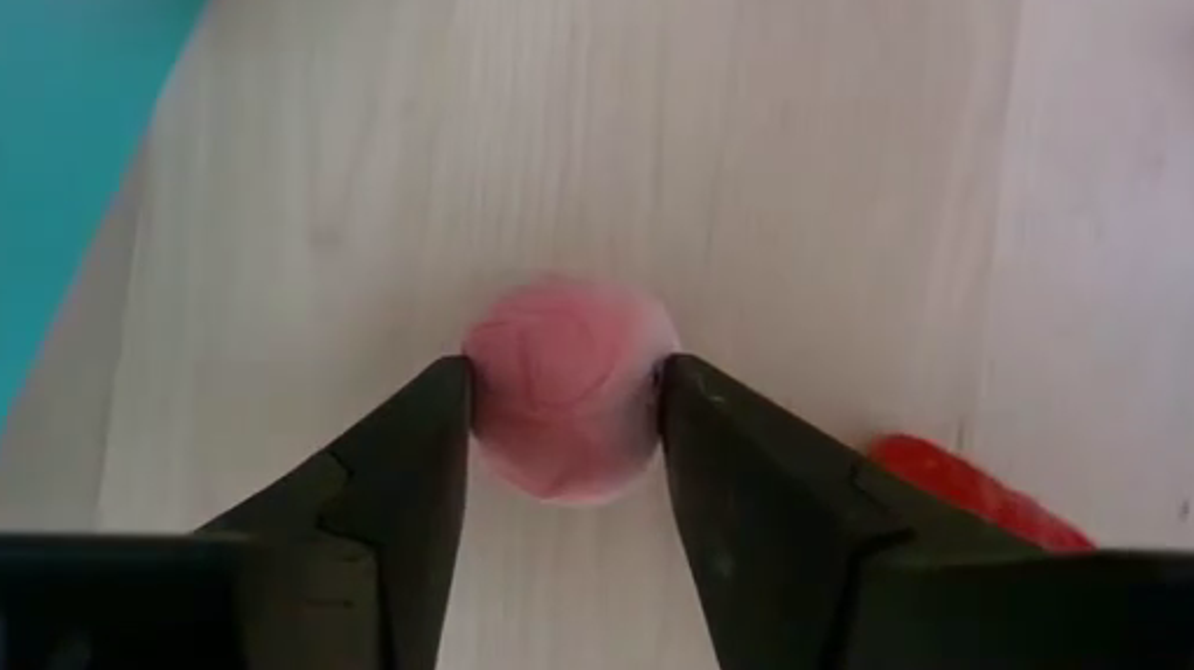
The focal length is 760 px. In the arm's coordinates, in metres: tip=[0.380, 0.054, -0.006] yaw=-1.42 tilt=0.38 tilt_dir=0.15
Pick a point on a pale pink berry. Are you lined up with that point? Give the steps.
Pale pink berry: at (559, 391)
Going straight down, the gripper lands at: (569, 396)
Offset right in the image ~ -0.002 m
Offset up in the image ~ 0.001 m
Image right, in the arm's axes = (cos(yaw), sin(yaw)) = (cos(-1.42), sin(-1.42)) = (0.150, -0.989)
Image up, in the arm's axes = (-sin(yaw), cos(yaw)) = (0.989, 0.150)
Move = offset right * image right + offset up * image up = -0.002 * (0.150, -0.989) + 0.001 * (0.989, 0.150) = (0.001, 0.002) m
Goal = tip + move = (0.380, 0.054) + (0.001, 0.002) = (0.381, 0.056) m
Length of the move = sqrt(0.001**2 + 0.002**2) = 0.002 m
Lined up (within 0.02 m)? 0.002 < 0.02, so yes
